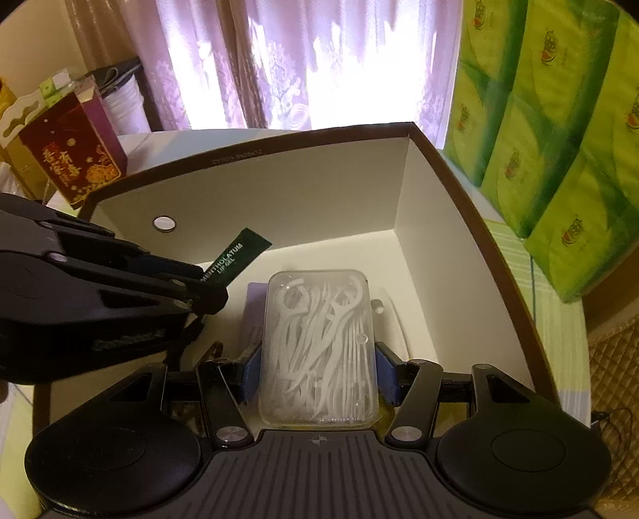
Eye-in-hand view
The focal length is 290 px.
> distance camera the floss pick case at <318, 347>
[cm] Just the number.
12.8
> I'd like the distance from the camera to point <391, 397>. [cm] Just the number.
10.1
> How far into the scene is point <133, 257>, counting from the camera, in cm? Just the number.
13.6
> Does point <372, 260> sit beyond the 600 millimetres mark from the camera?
No
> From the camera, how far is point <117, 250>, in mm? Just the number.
128
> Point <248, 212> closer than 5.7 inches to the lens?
No
